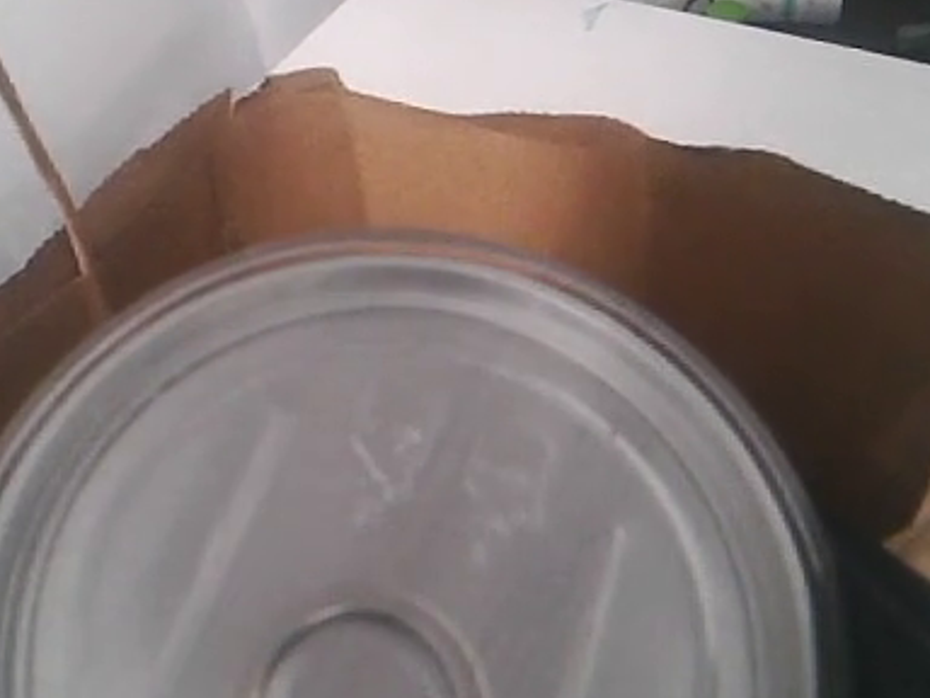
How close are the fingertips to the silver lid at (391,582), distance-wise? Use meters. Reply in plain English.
Straight-line range from the fingertips to the silver lid at (391,582): 0.027 m.
